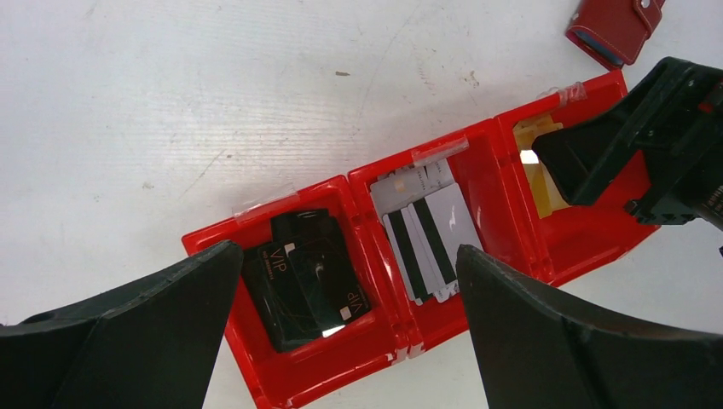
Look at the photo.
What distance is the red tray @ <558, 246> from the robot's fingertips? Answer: From the fingertips, the distance to the red tray @ <558, 246> comes to 10.2 inches.
